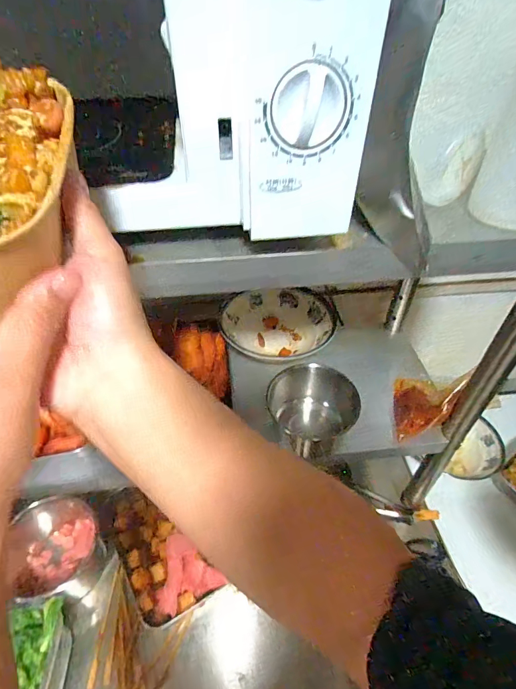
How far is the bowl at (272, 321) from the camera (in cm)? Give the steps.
Edge pixels: (220, 328), (339, 322)
True span ≈ 22.5 cm
Span in pixels = sqrt((339 - 220)^2 + (328 - 322)^2) = 119 px
Focal length ≈ 380 px
Depth = focal length * true span / span in pixels = 380 * 22.5 / 119 = 71.8 cm
